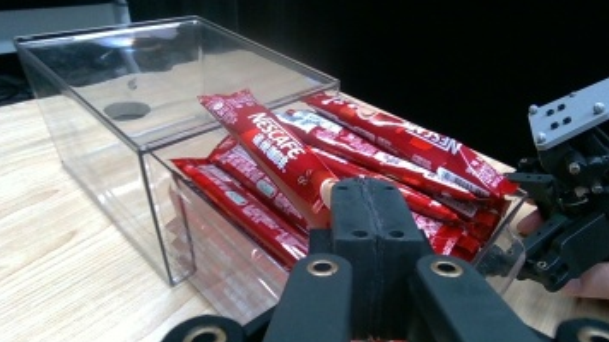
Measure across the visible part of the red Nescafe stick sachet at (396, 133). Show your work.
Real size ≈ 14.1 cm
Opposite edges: (315, 94), (514, 191)
Size in pixels = √((514 - 315)² + (191 - 94)²) = 221 px
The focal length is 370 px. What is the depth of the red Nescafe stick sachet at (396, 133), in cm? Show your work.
Depth = focal length · real size / size in pixels = 370 · 14.1 / 221 = 23.6 cm
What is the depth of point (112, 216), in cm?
27.9
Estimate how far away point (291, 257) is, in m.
0.162
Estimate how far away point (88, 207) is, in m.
0.298
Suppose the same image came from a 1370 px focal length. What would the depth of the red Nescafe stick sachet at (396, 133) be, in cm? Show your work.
Depth = focal length · real size / size in pixels = 1370 · 14.1 / 221 = 87.4 cm
